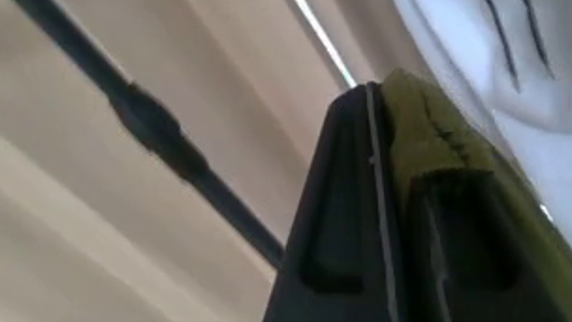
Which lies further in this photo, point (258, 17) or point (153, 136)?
point (258, 17)

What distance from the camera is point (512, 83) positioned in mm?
529

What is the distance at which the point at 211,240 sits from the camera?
85.1 cm

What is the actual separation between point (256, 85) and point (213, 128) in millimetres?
77

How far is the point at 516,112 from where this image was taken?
1.785ft

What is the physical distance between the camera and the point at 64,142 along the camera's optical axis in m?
0.691

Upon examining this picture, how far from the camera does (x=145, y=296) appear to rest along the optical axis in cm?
89.6

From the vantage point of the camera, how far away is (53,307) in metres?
0.875

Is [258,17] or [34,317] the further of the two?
[34,317]

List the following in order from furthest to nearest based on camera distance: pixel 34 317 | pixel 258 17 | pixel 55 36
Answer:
1. pixel 34 317
2. pixel 258 17
3. pixel 55 36

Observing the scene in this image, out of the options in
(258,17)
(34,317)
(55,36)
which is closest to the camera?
(55,36)

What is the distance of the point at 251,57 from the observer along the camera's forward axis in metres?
0.686

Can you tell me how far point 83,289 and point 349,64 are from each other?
1.545 feet

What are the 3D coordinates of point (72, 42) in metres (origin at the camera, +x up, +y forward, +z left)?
(0.074, 0.389, 0.131)

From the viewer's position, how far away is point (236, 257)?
89.3 centimetres

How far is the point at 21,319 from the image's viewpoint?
0.866m

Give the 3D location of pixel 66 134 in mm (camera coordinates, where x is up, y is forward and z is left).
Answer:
(29, 681, 234)

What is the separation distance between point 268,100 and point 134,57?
0.534ft

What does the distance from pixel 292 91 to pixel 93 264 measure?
0.349 metres

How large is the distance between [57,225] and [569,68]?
59.9 cm

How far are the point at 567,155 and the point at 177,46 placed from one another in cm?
41.1

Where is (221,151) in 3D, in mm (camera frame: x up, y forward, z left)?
(13, 767, 78)
